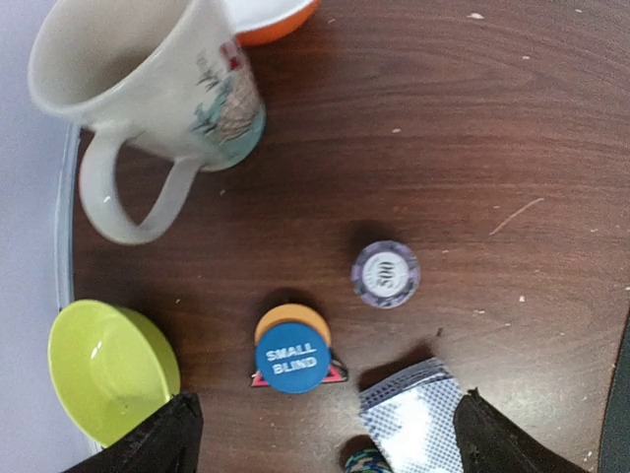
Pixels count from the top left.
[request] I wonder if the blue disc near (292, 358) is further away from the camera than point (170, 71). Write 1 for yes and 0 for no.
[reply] 1
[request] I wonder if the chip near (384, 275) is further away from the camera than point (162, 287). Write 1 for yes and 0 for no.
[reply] 0
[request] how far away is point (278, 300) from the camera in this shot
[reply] I'd estimate 22.2 centimeters.
